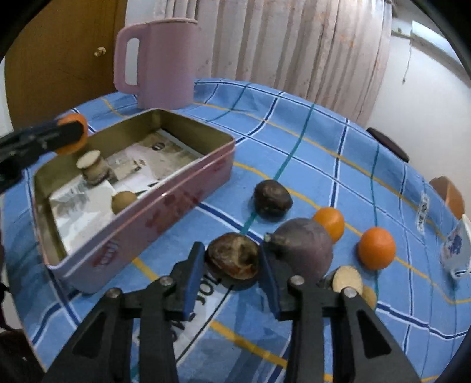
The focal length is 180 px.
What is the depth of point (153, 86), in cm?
29.3
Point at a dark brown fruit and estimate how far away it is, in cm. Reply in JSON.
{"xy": [272, 198], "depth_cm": 15.9}
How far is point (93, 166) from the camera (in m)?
0.151
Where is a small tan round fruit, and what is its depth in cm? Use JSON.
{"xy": [123, 200], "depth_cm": 13.2}
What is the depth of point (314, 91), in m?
1.135
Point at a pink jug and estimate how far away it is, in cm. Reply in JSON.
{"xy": [159, 61], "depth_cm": 25.6}
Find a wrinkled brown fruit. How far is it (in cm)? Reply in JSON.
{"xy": [232, 259], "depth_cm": 10.1}
